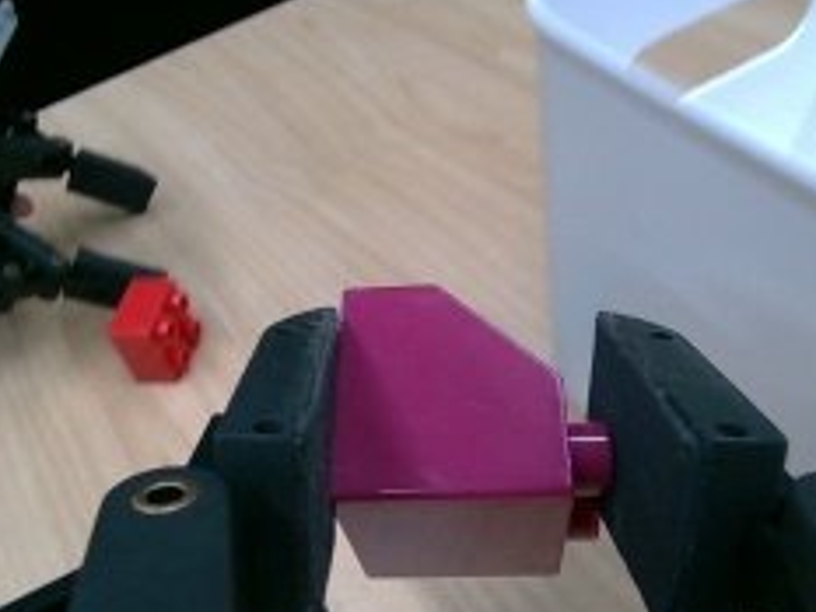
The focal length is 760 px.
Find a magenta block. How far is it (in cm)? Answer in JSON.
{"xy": [446, 438], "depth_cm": 9.7}
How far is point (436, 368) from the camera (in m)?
0.105
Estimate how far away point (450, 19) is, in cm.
49.7
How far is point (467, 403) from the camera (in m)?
0.099
